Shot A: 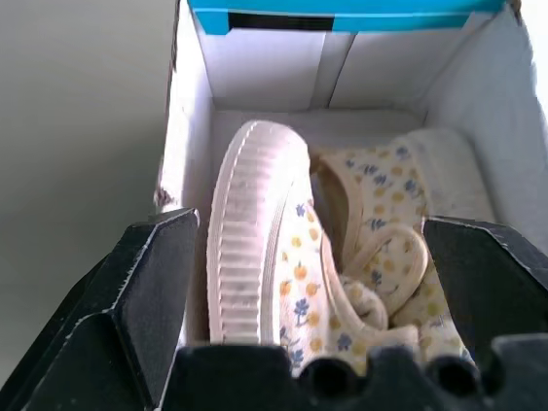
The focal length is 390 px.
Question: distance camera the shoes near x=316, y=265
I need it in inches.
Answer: 6.4

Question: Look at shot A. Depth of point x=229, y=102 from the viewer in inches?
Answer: 9.0

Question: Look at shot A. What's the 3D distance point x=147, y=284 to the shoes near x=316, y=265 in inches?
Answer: 4.1

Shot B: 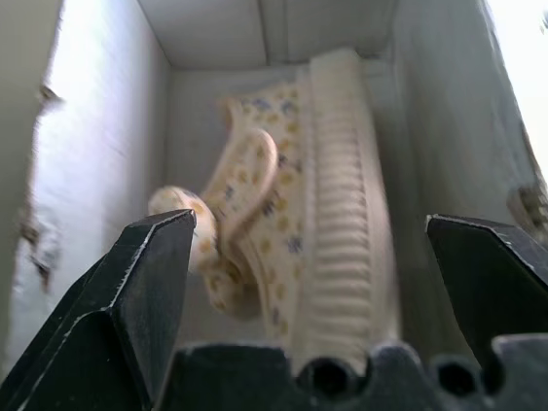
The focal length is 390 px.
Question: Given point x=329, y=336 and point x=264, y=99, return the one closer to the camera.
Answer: point x=329, y=336

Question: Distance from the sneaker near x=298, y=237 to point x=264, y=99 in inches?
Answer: 2.8

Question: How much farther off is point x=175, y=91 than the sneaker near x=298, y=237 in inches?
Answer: 3.3

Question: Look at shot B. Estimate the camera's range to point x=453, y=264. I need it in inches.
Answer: 3.4

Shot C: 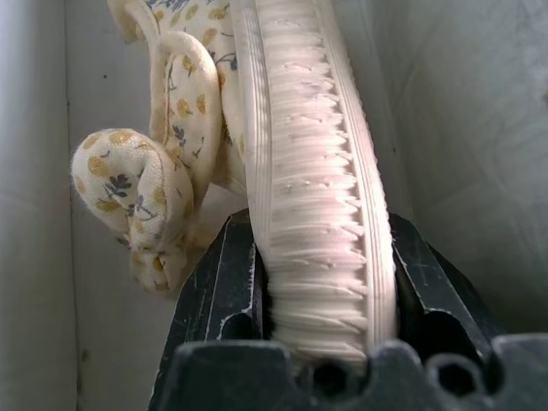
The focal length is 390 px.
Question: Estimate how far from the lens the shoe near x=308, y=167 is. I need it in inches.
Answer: 2.5

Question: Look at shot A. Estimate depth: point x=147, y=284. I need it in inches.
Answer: 2.7

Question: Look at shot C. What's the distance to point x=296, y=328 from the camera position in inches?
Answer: 2.4

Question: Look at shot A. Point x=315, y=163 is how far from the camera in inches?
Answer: 8.2

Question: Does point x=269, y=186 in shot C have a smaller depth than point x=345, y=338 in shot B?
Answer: yes

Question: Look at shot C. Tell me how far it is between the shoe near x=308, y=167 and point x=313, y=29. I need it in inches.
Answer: 1.3

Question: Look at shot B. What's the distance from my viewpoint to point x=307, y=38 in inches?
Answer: 7.5

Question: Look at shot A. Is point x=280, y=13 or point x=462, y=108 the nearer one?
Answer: point x=280, y=13

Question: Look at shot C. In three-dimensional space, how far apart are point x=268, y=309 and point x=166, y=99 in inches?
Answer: 2.6

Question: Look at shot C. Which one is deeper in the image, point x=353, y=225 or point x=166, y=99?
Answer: point x=166, y=99

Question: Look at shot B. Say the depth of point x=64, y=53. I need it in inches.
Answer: 4.9

